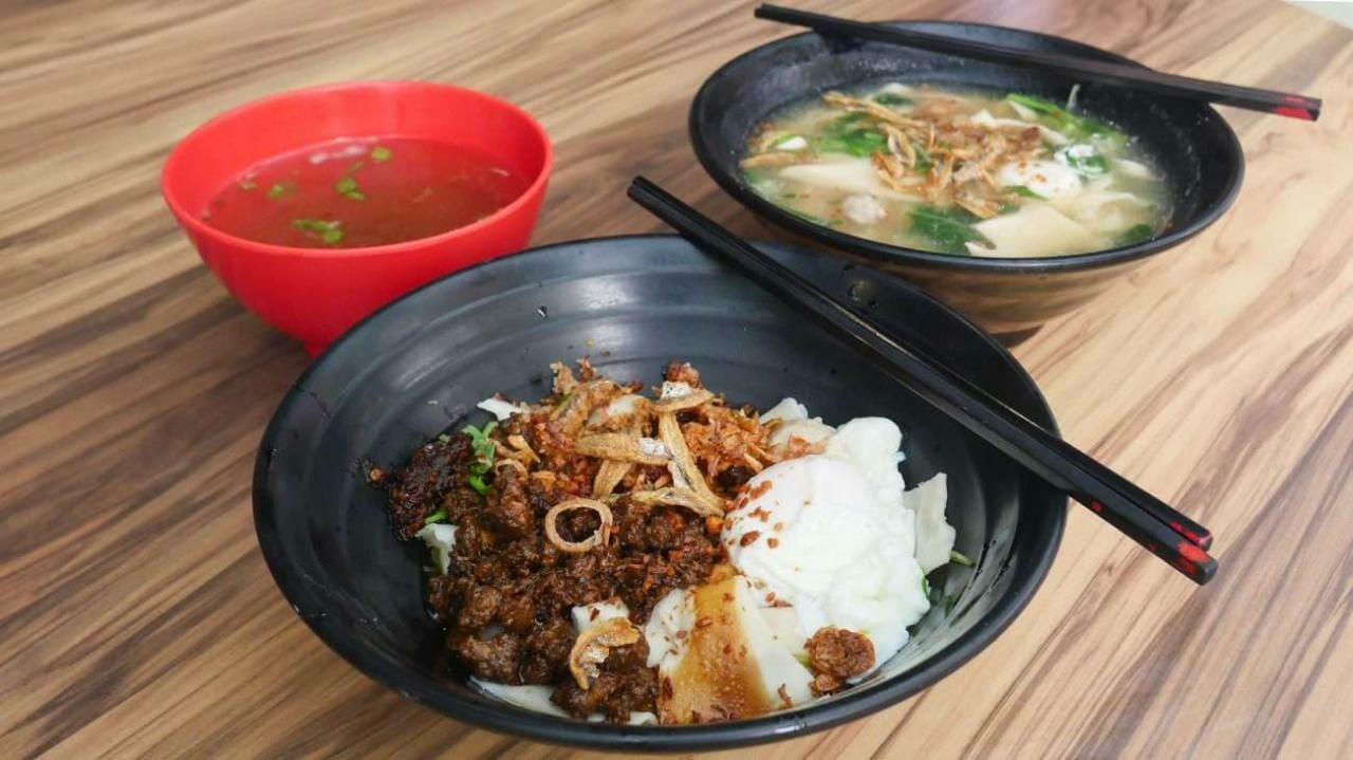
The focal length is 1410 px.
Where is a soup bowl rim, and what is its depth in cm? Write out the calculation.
Pixel: (956, 258)
Opposite edges: (696, 153), (1227, 206)
Apparent span = sqrt((1227 - 696)**2 + (206 - 153)**2) = 534 px
Real span ~ 17.0 cm
Distance = focal length * real span / apparent span = 1410 * 17.0 / 534 = 44.9 cm
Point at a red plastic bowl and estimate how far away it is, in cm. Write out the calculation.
Pixel: (353, 271)
Opposite edges: (186, 230), (551, 154)
Apparent span = sqrt((551 - 186)**2 + (230 - 154)**2) = 373 px
Real span ~ 12.3 cm
Distance = focal length * real span / apparent span = 1410 * 12.3 / 373 = 46.5 cm
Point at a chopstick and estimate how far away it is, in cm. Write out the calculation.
Pixel: (946, 392)
Opposite edges: (633, 182), (1214, 571)
Apparent span = sqrt((1214 - 633)**2 + (571 - 182)**2) = 699 px
Real span ~ 19.0 cm
Distance = focal length * real span / apparent span = 1410 * 19.0 / 699 = 38.3 cm
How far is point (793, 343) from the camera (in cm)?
45.0
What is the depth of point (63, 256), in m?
0.532
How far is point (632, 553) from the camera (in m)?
0.392
